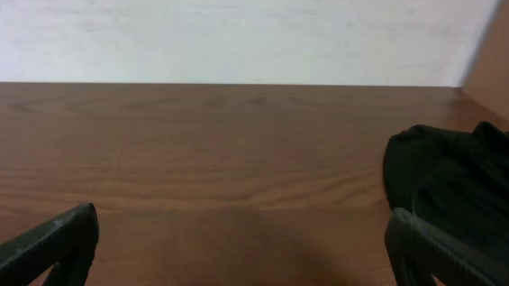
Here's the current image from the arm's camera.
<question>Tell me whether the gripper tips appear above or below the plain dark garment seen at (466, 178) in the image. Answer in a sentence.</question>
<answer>The gripper tips appear below the plain dark garment seen at (466, 178) in the image.</answer>
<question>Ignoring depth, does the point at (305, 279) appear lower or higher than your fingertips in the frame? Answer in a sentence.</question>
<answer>The point at (305, 279) is lower in the frame.</answer>
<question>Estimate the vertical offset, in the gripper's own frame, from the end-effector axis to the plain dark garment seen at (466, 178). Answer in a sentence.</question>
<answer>The up/down offset of the plain dark garment seen at (466, 178) from the tool axis, in the end effector's frame, is 0.122 meters down.</answer>
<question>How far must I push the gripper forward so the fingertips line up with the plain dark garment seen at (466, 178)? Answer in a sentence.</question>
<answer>The plain dark garment seen at (466, 178) lies ahead of the gripper tips, along the gripper axis, by 0.201 meters.</answer>
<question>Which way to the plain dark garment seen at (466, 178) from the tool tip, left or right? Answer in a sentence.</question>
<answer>The plain dark garment seen at (466, 178) is positioned to the gripper's right.</answer>
